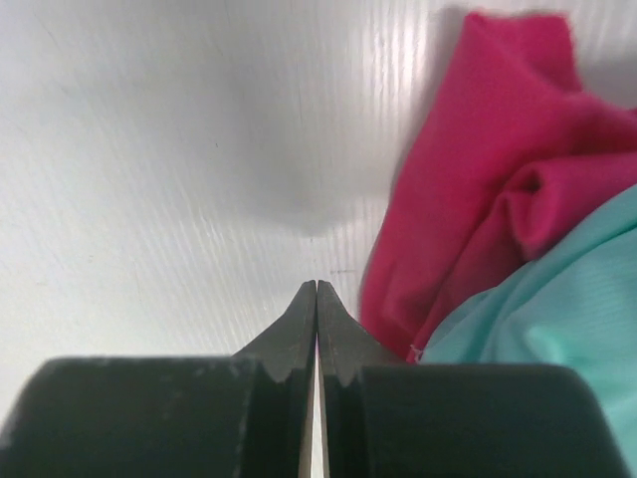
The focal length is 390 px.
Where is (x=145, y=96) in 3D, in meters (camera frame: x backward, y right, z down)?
(-0.137, -0.062, -0.053)

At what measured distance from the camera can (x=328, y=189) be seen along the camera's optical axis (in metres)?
0.157

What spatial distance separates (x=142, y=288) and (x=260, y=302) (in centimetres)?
5.6

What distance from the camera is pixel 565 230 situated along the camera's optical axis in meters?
0.118

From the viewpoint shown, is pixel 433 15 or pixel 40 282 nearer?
pixel 433 15

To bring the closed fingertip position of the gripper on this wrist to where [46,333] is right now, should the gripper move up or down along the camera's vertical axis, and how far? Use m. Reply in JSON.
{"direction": "down", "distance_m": 0.028}

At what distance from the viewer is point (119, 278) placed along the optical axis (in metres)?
0.180

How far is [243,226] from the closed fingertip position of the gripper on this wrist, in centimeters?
4.3

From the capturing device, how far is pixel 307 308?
0.112 metres

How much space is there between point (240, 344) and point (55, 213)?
103mm

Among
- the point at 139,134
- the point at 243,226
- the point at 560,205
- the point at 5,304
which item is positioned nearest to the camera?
the point at 560,205

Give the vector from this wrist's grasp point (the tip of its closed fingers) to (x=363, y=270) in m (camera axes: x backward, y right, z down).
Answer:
(-0.028, 0.021, -0.006)

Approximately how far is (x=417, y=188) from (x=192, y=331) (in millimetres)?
131

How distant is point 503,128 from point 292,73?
0.074 meters

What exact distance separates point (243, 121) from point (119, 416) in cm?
12.7

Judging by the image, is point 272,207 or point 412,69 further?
point 272,207

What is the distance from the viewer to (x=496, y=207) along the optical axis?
13.7 cm

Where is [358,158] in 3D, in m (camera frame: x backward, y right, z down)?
(-0.150, 0.015, -0.033)

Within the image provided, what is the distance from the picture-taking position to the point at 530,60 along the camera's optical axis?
12.6cm

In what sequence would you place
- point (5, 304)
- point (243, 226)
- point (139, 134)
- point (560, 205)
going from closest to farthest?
point (560, 205)
point (139, 134)
point (243, 226)
point (5, 304)

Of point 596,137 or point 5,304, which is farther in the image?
point 5,304

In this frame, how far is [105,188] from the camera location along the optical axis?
0.512 feet

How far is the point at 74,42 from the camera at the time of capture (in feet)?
0.421

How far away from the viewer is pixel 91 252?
17.2cm

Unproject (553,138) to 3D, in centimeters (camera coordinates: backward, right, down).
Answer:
(-12.8, 7.8, -3.5)

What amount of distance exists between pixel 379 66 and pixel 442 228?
6.4 centimetres

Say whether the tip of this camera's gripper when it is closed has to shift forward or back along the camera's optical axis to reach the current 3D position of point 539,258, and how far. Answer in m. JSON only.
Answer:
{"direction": "back", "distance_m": 0.028}
